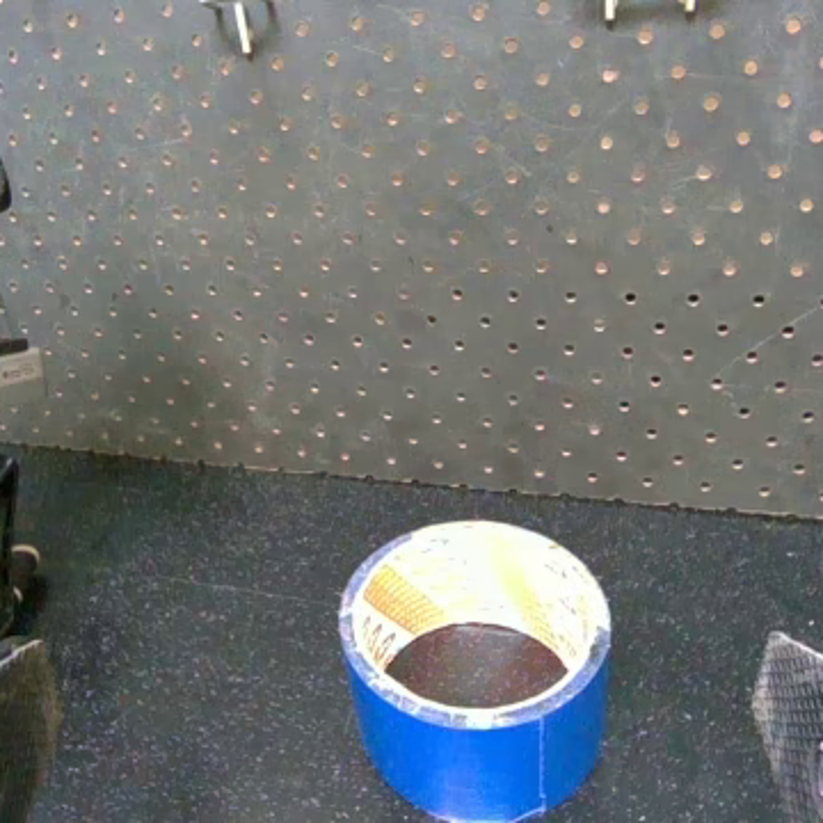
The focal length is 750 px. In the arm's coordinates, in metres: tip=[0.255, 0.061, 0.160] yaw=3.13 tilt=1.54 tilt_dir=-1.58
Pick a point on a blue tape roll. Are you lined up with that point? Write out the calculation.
Blue tape roll: at (476, 670)
Where the gripper would land if lowered vertically: below the picture
Offset right in the picture ≈ 0.010 m
Offset up in the picture ≈ 0.132 m
Picture right, in the arm's axes = (cos(yaw), sin(yaw)) = (cos(3.13), sin(3.13)) = (-1.000, 0.012)
Picture up, in the arm's axes = (-sin(yaw), cos(yaw)) = (-0.012, -1.000)
Move = offset right * picture right + offset up * picture up = 0.010 * (-1.000, 0.012) + 0.132 * (-0.012, -1.000) = (-0.012, -0.132) m
Goal = tip + move = (0.255, 0.061) + (-0.012, -0.132) = (0.243, -0.071) m
Length of the move = sqrt((-0.012)^2 + (-0.132)^2) = 0.133 m
Lined up (within 0.02 m)? 0.133 >= 0.02, so no
